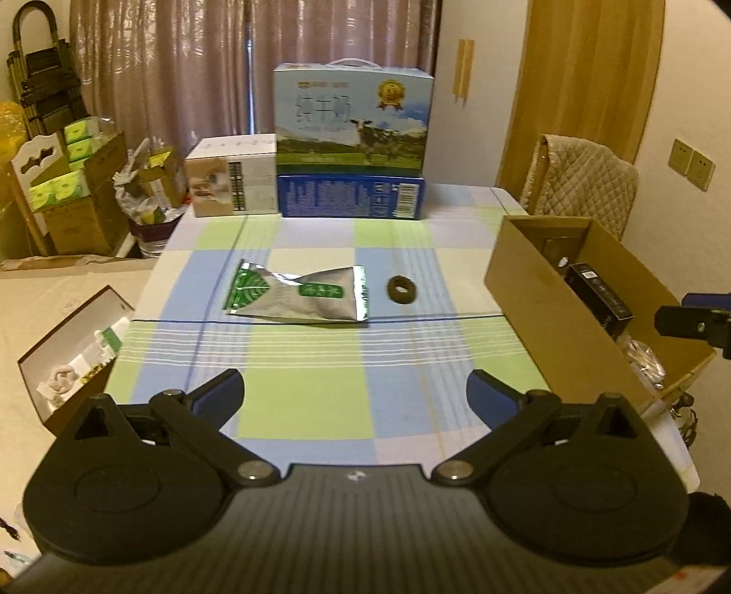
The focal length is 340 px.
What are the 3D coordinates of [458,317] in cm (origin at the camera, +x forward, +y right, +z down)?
(48.8, 15.0, 4.1)

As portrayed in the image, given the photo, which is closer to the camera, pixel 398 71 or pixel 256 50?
pixel 398 71

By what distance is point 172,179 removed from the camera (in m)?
1.05

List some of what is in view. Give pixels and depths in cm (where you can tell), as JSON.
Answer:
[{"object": "small dark brown ring", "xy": [402, 289]}, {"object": "open brown cardboard box", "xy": [539, 292], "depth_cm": 39.8}, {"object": "black rectangular carton", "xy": [599, 294], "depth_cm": 41.3}]

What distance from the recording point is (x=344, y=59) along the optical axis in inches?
49.83

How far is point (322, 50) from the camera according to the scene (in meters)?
1.27

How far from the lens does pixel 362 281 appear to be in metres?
0.47

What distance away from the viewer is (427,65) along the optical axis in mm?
1272

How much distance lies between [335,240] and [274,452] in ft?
1.30

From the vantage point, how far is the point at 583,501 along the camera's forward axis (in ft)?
0.14

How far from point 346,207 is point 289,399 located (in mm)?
407

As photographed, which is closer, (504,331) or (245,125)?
(504,331)

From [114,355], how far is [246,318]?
493 mm

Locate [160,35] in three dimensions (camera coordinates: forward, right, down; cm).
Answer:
(106.8, -92.7, -120.0)

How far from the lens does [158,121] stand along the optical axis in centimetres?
136.9

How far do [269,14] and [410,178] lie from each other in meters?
1.21

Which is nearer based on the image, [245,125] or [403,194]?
[403,194]

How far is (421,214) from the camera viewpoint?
67.6 centimetres
